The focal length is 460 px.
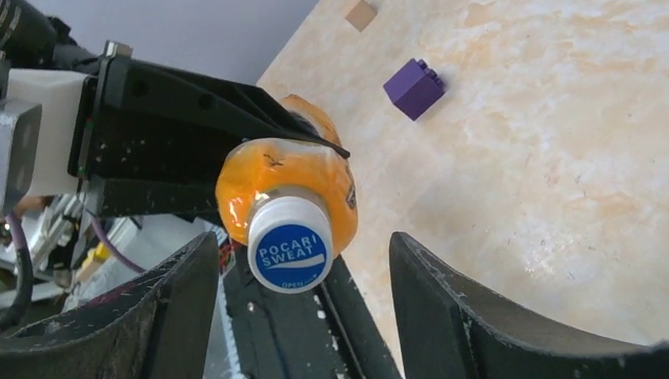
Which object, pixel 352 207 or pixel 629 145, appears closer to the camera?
pixel 352 207

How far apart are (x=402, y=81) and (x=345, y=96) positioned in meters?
0.127

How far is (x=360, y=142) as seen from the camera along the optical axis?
0.472 metres

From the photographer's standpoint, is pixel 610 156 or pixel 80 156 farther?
pixel 610 156

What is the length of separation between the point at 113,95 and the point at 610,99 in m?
0.298

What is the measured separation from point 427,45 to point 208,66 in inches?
16.40

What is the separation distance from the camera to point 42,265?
53.10 inches

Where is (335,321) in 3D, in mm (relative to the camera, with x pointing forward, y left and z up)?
(396, 0, -114)

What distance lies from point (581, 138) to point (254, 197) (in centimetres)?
23.4

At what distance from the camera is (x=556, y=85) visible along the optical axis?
0.334 meters

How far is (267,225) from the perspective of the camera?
152mm

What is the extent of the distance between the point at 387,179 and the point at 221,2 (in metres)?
0.450

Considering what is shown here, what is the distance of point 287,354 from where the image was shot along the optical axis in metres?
0.412

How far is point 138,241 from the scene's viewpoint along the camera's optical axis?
79.8 centimetres

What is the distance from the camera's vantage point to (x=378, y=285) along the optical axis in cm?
37.7

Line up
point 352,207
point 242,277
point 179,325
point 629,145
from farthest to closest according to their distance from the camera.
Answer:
point 242,277 → point 629,145 → point 352,207 → point 179,325

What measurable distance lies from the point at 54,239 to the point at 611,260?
4.542 ft

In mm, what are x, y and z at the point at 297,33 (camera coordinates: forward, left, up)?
(698, 58, 242)

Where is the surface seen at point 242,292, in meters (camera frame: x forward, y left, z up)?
(0.495, 0.101, -0.112)

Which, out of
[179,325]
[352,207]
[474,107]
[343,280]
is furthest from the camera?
[343,280]

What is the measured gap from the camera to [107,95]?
0.197 metres

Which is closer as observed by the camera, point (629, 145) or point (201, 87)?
point (201, 87)

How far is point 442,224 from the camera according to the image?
1.168ft
